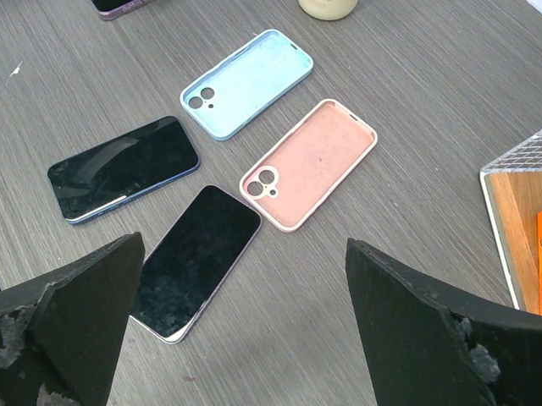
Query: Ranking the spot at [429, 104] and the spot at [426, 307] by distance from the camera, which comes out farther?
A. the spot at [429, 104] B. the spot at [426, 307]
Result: A.
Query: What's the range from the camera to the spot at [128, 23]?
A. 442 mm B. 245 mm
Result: A.
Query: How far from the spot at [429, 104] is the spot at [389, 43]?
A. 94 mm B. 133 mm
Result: A.
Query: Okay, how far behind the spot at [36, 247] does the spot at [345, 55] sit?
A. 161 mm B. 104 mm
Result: B.
